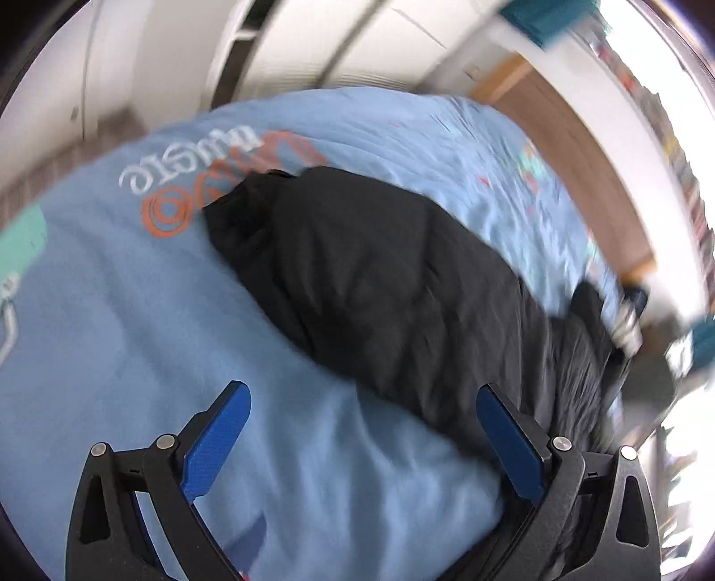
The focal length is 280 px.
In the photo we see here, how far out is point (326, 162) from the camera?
0.269 meters

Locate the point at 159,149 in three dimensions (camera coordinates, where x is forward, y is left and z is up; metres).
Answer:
(0.174, 0.193, 0.147)

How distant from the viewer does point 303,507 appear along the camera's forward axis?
13.2cm

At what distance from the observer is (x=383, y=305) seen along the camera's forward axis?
0.559 ft

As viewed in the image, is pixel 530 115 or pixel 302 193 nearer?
pixel 302 193

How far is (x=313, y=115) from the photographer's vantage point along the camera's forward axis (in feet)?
0.990

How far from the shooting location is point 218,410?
84 mm

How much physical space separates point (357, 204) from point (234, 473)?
190mm

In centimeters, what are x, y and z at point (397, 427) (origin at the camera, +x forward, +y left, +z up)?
(18.2, -2.5, -8.9)

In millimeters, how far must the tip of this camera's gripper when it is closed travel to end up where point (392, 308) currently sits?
56

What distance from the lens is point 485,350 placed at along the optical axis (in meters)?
0.193

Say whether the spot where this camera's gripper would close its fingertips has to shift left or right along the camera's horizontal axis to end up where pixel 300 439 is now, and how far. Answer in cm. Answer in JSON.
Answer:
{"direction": "left", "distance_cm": 3.8}

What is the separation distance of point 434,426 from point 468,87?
182.3 centimetres

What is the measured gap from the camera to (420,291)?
0.596 ft

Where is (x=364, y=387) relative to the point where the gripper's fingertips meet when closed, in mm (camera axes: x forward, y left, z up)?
(49, -2, -21)

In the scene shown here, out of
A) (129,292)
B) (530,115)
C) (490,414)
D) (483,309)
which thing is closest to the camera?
(490,414)

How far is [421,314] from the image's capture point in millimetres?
178

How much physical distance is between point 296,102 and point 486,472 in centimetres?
49.6

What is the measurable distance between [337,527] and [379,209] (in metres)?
0.221

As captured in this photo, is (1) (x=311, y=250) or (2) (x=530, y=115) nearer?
(1) (x=311, y=250)

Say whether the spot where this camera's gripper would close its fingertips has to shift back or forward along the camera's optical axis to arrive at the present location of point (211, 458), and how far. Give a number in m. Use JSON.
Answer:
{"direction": "back", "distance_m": 0.059}

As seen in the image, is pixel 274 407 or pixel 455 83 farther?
pixel 455 83

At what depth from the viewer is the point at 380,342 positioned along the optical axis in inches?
6.67

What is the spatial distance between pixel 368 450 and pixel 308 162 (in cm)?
26.9

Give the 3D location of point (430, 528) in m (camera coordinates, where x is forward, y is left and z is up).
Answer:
(0.155, -0.052, -0.173)

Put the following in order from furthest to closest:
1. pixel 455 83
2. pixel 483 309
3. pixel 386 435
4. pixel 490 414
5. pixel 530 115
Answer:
pixel 455 83, pixel 530 115, pixel 483 309, pixel 386 435, pixel 490 414

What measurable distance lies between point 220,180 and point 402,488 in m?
0.281
